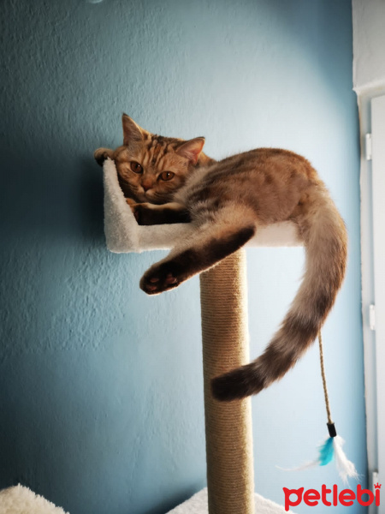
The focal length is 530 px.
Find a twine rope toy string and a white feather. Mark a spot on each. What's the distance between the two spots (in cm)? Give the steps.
Twine rope toy string: pixel (324, 379), depth ≈ 77.2 cm
White feather: pixel (343, 461), depth ≈ 81.0 cm
Gap across the image ≈ 13.9 cm
Depth gap = 81.0 - 77.2 = 3.8 cm
Total distance = sqrt(gap across the image^2 + depth gap^2) = sqrt(13.9^2 + 3.8^2) = 14.4 cm
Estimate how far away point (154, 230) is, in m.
0.741
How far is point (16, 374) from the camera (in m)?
0.784
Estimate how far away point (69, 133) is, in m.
0.849
